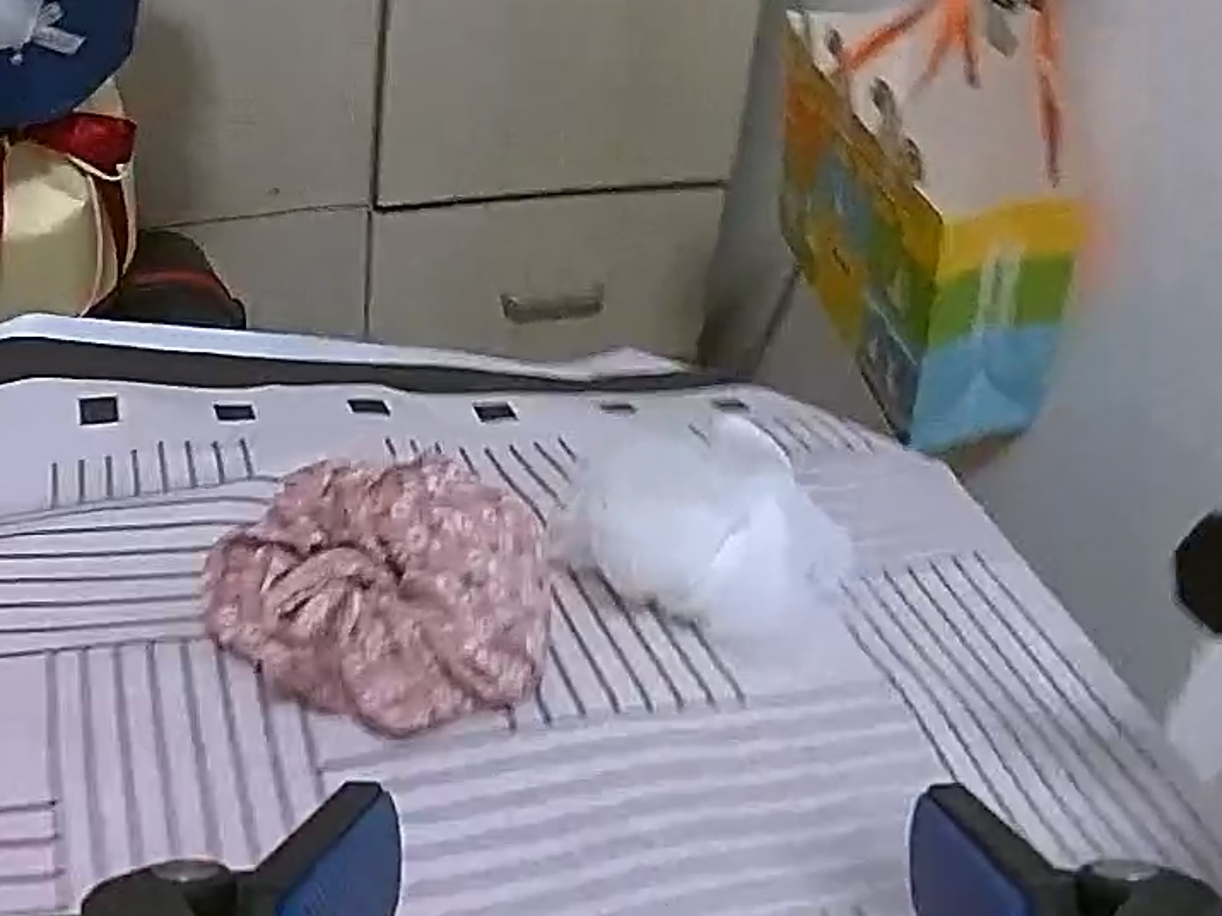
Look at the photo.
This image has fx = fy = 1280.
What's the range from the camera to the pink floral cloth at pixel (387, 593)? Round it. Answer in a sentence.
The estimated depth of the pink floral cloth at pixel (387, 593) from the camera is 35 cm.
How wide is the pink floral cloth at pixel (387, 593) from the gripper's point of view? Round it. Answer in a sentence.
The pink floral cloth at pixel (387, 593) measures 10 cm across.
